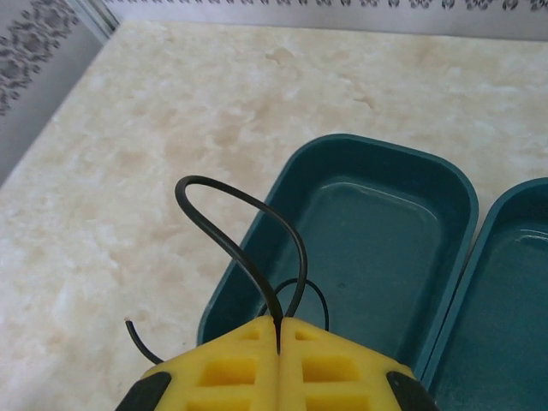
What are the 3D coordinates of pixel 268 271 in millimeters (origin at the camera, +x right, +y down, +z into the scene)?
(-6, 61, 332)

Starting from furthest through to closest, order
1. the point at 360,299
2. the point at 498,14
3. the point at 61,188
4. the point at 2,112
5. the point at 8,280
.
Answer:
the point at 2,112, the point at 61,188, the point at 8,280, the point at 498,14, the point at 360,299

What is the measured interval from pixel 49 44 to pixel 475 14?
66.3cm

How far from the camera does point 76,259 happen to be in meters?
0.428

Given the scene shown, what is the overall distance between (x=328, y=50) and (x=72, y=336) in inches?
18.81

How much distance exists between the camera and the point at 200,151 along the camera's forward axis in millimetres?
443

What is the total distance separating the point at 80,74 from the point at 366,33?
53.9 centimetres

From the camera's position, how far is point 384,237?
0.324 meters

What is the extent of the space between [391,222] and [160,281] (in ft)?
0.846

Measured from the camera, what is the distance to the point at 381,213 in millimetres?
334

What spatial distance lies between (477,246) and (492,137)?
159mm

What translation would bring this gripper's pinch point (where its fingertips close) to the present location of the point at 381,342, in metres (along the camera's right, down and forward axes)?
(0.091, 0.079, 0.194)

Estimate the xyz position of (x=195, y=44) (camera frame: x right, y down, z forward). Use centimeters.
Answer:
(-12.7, -26.6, 54.1)

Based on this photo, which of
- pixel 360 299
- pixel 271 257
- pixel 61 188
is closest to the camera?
pixel 360 299

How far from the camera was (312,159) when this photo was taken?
32.7 centimetres

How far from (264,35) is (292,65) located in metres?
0.087

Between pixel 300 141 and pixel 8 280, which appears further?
pixel 8 280

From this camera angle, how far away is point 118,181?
46.5 cm

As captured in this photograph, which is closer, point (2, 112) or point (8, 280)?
point (8, 280)

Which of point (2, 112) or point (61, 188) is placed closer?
point (61, 188)

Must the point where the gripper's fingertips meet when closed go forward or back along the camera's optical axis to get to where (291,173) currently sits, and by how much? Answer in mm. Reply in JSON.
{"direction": "forward", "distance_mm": 222}

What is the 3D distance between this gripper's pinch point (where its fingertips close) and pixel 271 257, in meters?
0.237

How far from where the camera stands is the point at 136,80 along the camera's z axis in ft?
1.801

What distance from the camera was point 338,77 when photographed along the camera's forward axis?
1.402ft

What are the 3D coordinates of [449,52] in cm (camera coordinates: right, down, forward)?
(20.7, -18.5, 39.5)

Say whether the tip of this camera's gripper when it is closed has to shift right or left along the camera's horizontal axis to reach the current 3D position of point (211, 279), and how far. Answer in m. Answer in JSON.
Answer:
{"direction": "left", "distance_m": 0.069}

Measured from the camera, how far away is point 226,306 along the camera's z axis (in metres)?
0.293
